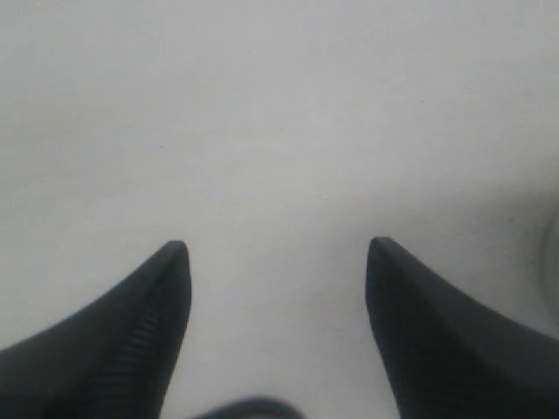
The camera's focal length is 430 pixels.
In this picture, how far from the camera is point (x=522, y=241)? Use m. Leave out the unit.
0.306

Not the pixel distance, the real one: how far is point (x=253, y=15) from point (x=431, y=170)? Use m. Leave out the unit.
0.190

Depth reading at point (x=431, y=170)? Use m. Leave out the unit.
0.320

Guess how far point (x=341, y=64) is from the lens. Use m. Leave out the unit.
0.340

In three-dimensional space, how far apart are point (x=522, y=241) and point (x=430, y=228)? Use m. Leave out the unit.
0.063

